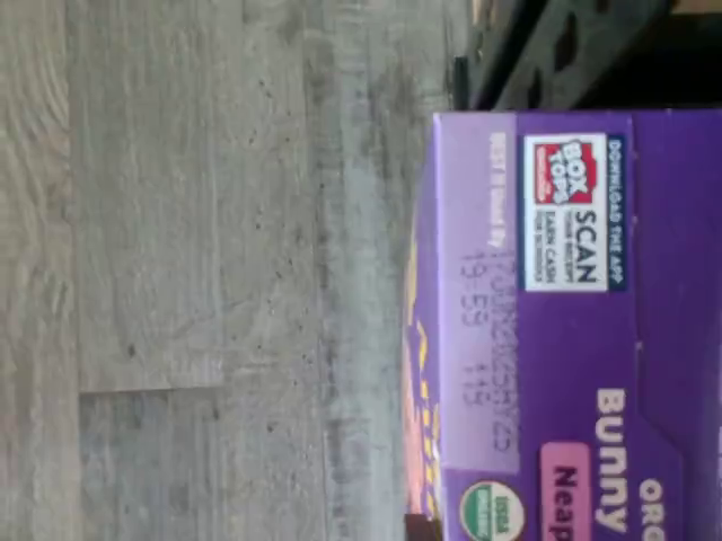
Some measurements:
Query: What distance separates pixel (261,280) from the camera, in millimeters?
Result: Approx. 403 mm.
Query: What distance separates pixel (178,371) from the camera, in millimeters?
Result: Approx. 401 mm.
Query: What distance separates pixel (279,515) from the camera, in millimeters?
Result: Approx. 396 mm.
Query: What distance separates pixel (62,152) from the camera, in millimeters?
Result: Approx. 408 mm.
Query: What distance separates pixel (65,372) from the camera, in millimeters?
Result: Approx. 402 mm.
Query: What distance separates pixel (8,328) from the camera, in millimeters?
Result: Approx. 404 mm.
